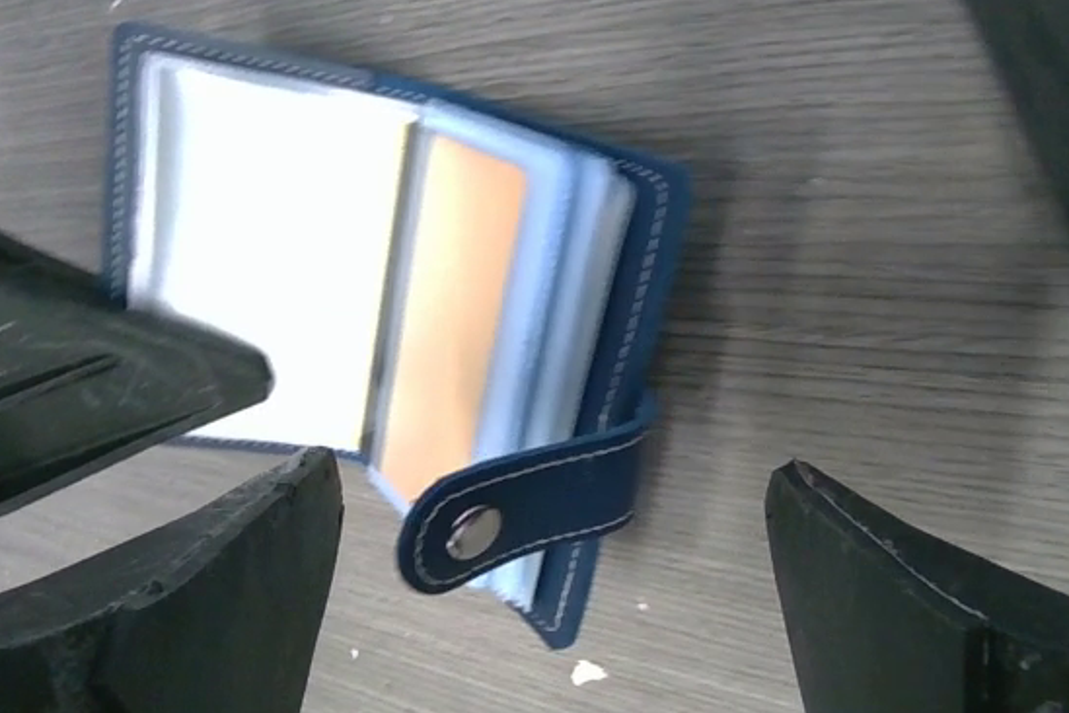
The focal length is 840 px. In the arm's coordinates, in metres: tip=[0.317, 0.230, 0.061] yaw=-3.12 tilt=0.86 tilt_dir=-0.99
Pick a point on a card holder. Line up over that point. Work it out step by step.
Card holder: at (538, 499)
Spot straight below the gripper: (559, 472)
Offset right in the picture ≈ -0.004 m
Offset up in the picture ≈ -0.006 m
Picture right, in the arm's axes = (cos(yaw), sin(yaw)) = (cos(-3.12), sin(-3.12)) = (-1.000, -0.022)
Picture up, in the arm's axes = (-sin(yaw), cos(yaw)) = (0.022, -1.000)
Move = offset right · picture right + offset up · picture up = -0.004 · (-1.000, -0.022) + (-0.006) · (0.022, -1.000) = (0.004, 0.006) m
Target = tip + move = (0.317, 0.230) + (0.004, 0.006) = (0.321, 0.236) m
Length of the move = √(0.004² + 0.006²) = 0.007 m
Lined up to begin with (within 0.02 m)? 0.007 < 0.02, so yes
